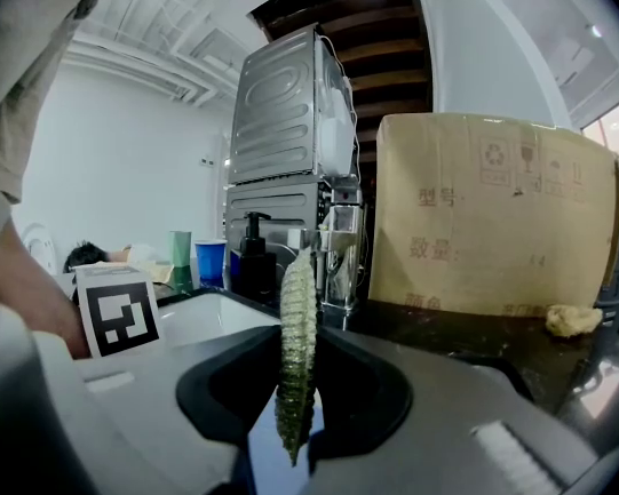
Between the scrubber at pixel (298,330) and point (358,310), which is at greater depth? Tell me briefly.
Point (358,310), I'd say.
does the camera sit more than 180cm from point (243,204)
Write 1 for yes and 0 for no.
0
If I'm looking through this camera, how far away is point (167,327)? Tell me briefly.
Approximately 20.5cm.
Would you say point (190,207) or point (276,223) is farther from the camera? Tell me briefly.
Point (190,207) is the more distant one.
With point (236,260) as zero, what's the depth of point (212,168)? Tell me briefly.
Around 173.0cm, I think.
